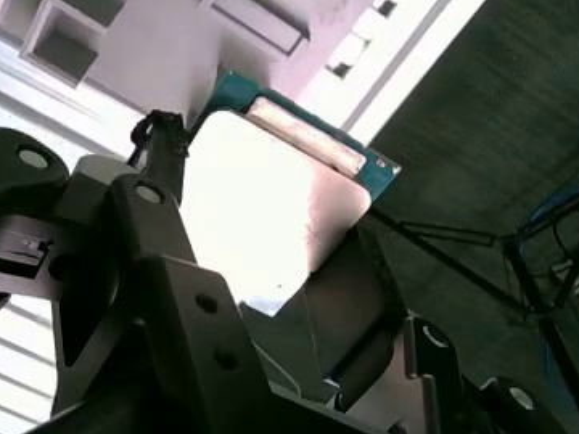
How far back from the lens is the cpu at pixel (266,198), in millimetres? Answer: 147 mm.
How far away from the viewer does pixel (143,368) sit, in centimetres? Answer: 8.4 cm.
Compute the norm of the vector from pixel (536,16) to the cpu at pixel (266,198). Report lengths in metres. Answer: 1.179 m.
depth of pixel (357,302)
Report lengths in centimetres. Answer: 14.1 cm.
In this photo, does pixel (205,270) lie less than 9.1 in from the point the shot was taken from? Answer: Yes.
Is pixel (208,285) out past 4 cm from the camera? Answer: Yes.
